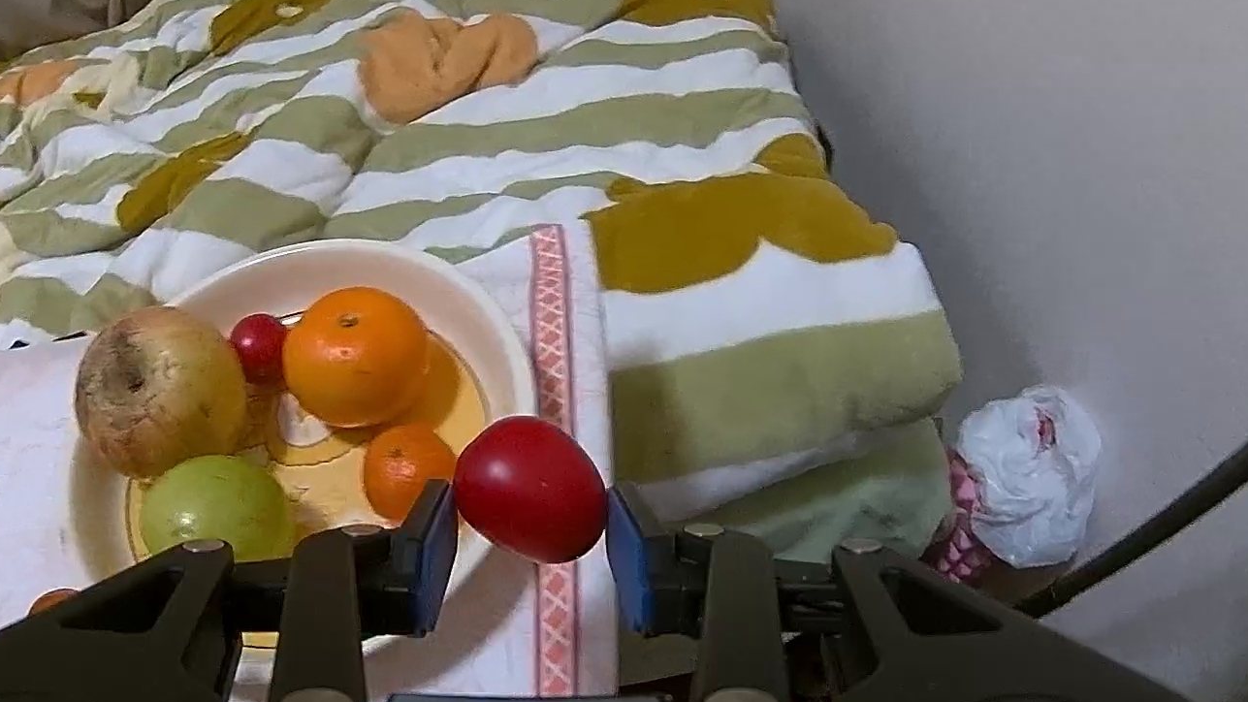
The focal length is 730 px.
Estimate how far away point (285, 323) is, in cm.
32.8
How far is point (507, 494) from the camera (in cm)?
13.6
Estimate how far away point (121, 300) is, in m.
0.585
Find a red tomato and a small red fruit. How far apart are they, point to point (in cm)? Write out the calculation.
Red tomato: at (531, 475), depth ≈ 13.6 cm
Small red fruit: at (258, 346), depth ≈ 29.8 cm
Gap across the image ≈ 11.9 cm
Depth gap = 29.8 − 13.6 = 16.2 cm
Straight-line distance = √(gap across the image² + depth gap²) = √(11.9² + 16.2²) = 20.1 cm
